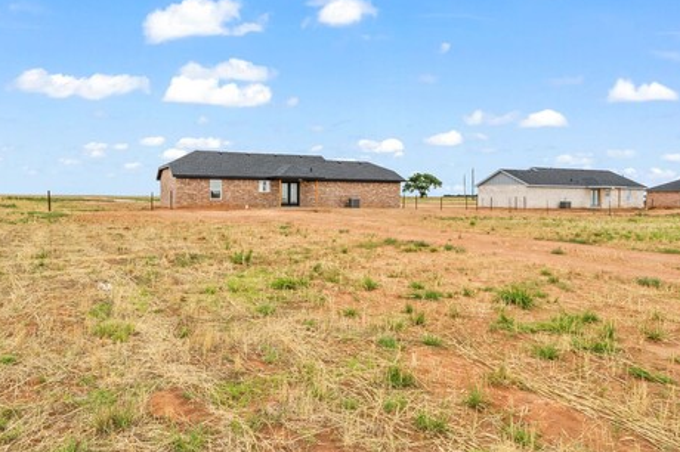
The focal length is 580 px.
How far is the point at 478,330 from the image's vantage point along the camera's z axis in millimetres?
9147

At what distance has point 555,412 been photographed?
19.6 feet

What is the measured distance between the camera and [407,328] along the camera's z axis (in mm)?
8976

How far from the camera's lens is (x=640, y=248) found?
21878 mm

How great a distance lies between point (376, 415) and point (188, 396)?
192cm

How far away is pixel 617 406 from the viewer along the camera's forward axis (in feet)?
20.3

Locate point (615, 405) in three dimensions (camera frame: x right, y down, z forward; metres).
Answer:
(2.74, 1.79, 6.22)

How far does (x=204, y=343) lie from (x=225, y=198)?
47219 millimetres

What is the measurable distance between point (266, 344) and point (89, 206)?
5610 centimetres

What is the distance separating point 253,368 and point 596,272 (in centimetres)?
1117

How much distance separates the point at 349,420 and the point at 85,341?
423cm

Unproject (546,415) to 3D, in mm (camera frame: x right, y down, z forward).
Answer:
(1957, 1814, 5891)

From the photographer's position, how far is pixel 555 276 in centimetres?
1401

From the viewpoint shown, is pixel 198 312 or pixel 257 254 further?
pixel 257 254

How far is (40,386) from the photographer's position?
6100 millimetres

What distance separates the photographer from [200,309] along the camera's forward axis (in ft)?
32.5

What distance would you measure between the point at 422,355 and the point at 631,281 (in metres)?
8.66

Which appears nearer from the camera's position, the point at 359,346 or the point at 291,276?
the point at 359,346

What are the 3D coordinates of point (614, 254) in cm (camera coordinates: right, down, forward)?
(864, 88, 1940)

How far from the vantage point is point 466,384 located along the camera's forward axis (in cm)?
659

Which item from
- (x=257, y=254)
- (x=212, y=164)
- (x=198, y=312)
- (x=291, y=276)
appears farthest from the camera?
(x=212, y=164)

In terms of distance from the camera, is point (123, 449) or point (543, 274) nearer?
point (123, 449)

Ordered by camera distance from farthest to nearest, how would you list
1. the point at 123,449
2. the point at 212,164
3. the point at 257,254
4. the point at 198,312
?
the point at 212,164
the point at 257,254
the point at 198,312
the point at 123,449
